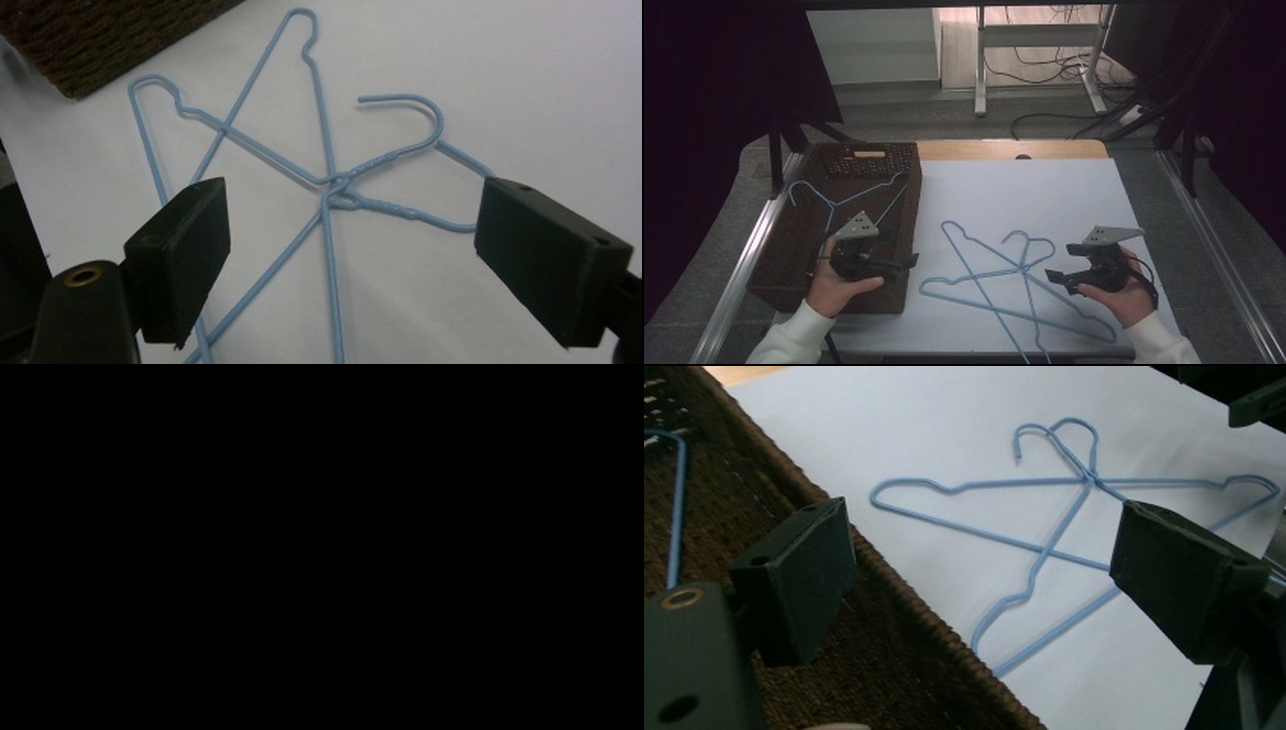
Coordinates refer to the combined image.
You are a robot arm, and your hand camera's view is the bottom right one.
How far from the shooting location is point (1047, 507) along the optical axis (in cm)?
30.9

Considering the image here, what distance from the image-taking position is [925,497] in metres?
0.294

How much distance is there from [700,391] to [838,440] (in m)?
0.137

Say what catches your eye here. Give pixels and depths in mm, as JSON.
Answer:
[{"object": "necks", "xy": [1091, 478], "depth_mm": 337}]

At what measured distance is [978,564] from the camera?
0.265 m

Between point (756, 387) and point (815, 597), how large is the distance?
370mm

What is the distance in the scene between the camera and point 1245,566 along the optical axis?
0.064m

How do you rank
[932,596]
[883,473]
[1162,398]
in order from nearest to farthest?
[932,596]
[883,473]
[1162,398]

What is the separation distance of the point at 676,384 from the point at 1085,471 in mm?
357

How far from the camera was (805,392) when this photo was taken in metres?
0.350

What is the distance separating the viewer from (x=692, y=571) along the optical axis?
0.226 metres

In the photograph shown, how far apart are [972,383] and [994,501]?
0.611 feet

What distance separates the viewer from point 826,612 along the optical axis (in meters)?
0.084

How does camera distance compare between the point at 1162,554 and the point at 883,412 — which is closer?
the point at 1162,554

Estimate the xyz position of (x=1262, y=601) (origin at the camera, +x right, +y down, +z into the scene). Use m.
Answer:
(0.060, 0.011, 0.066)

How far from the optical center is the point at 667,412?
0.888ft

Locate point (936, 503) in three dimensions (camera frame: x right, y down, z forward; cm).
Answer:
(-2.5, -4.0, 29.2)

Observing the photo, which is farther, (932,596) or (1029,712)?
(932,596)
